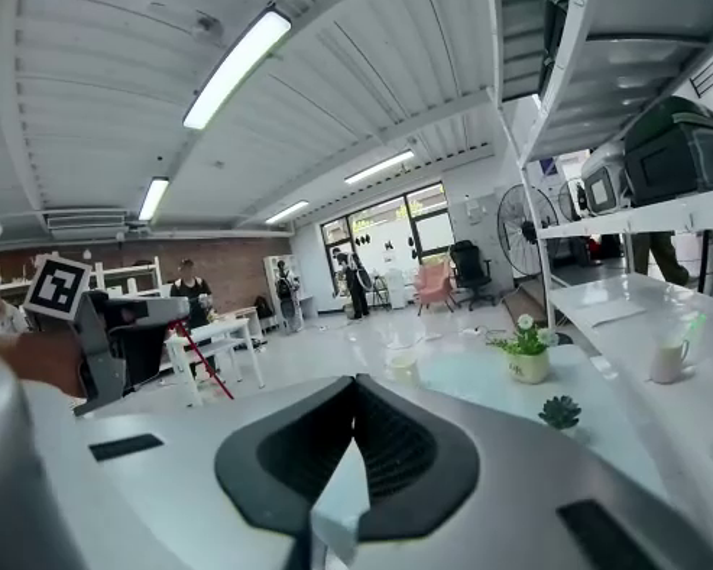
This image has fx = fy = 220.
Does the surface at (307, 183) sit beyond the 6.9 feet mark from the camera? Reply YES or NO.
YES
Which of these is closer to the viewer: the surface at (453, 100) or the surface at (376, 275)?
surface at (453, 100)
Answer this for the image: the surface at (321, 274) closer to the camera than the surface at (517, 151)? Reply YES or NO.
NO
Checking: how far is the surface at (412, 159) from my camera right now? Measure in feet. Number only.
12.6
What's the camera's distance to the surface at (229, 211)? Measure in feet. Number only.
14.1
